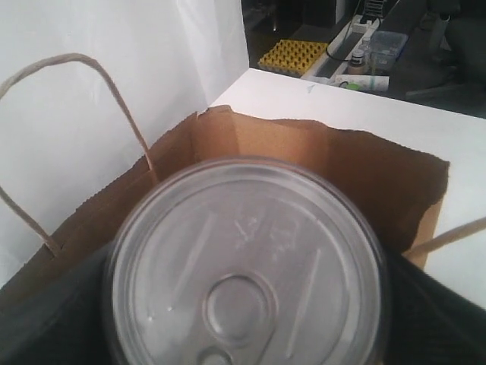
### State the distance between the gripper fingertips and the silver lid seen at [247, 266]. Answer in centimeters. A rough figure will do.
3 centimeters.

